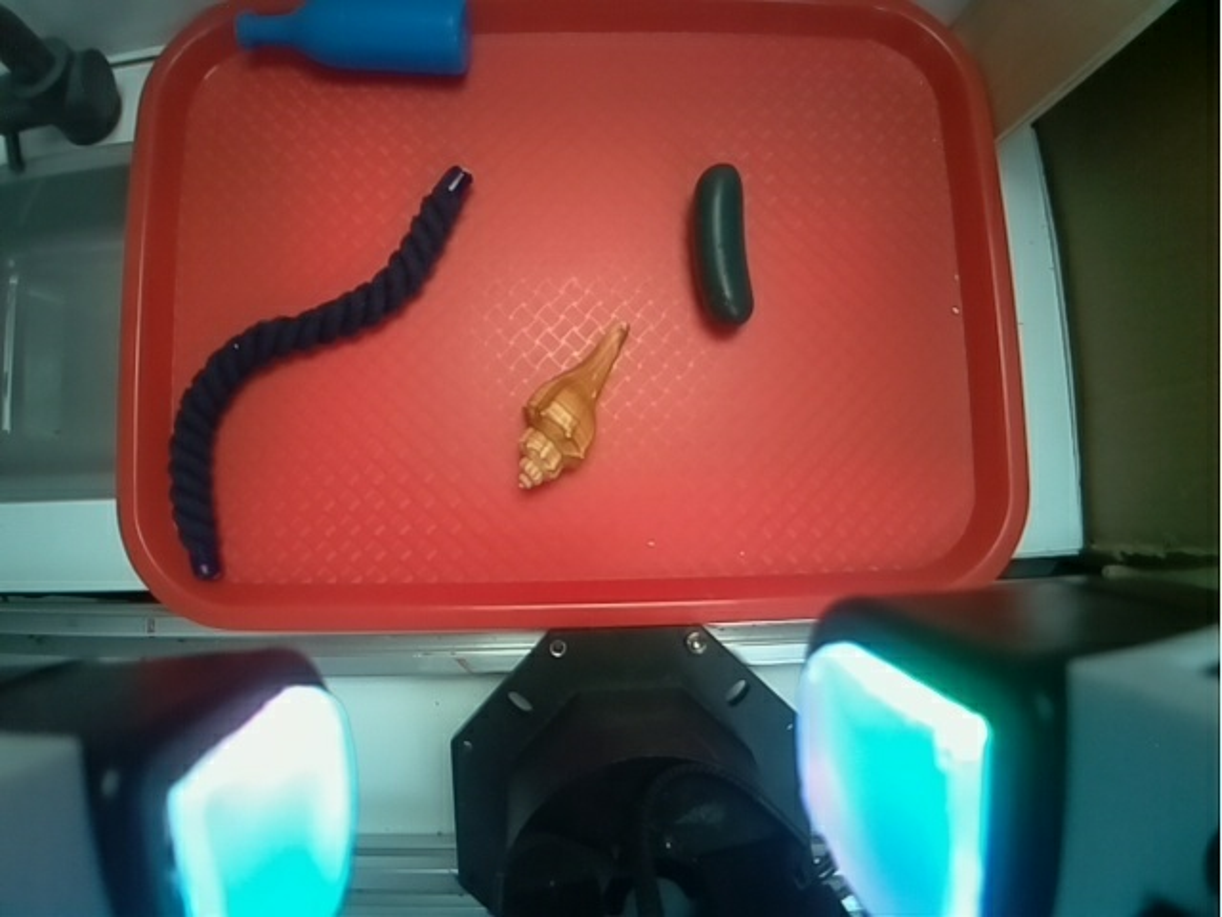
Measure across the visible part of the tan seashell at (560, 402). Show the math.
True size ≈ 2.7 cm
Edges: (534, 394), (596, 413)
Apparent size = √((596 - 534)² + (413 - 394)²) = 65 px
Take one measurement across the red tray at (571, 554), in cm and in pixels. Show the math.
True size ≈ 40.4 cm
Edges: (125, 315), (1012, 315)
Apparent size = 1012 - 125 = 887 px
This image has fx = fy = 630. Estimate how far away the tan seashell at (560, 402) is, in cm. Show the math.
Distance from the camera = focal length · true size / apparent size = 630 · 2.7 / 65 = 26.2 cm
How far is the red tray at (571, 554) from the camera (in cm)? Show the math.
Distance from the camera = focal length · true size / apparent size = 630 · 40.4 / 887 = 28.7 cm
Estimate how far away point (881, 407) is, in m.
0.288
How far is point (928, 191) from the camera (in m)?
0.294
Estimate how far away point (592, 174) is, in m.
0.291
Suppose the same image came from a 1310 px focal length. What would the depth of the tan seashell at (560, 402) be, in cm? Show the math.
Distance from the camera = focal length · true size / apparent size = 1310 · 2.7 / 65 = 54.4 cm
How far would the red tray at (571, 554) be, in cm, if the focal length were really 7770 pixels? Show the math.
Distance from the camera = focal length · true size / apparent size = 7770 · 40.4 / 887 = 353.9 cm
